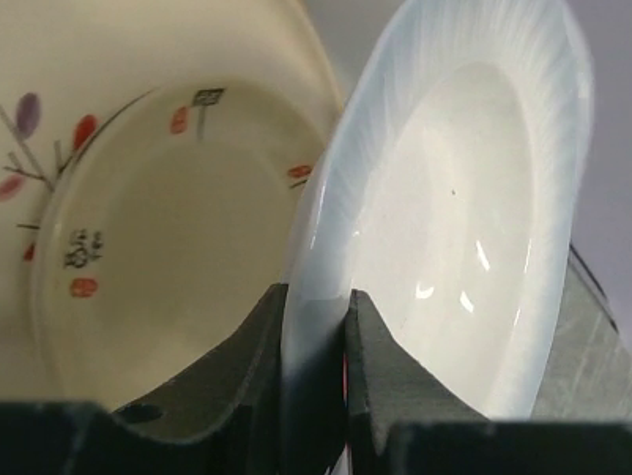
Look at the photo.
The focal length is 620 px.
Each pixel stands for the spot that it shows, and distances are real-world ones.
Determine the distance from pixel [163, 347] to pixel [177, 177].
~0.063 m

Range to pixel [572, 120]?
~0.213 m

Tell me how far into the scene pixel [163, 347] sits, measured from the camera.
~0.232 m

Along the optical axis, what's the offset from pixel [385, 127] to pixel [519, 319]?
~0.105 m

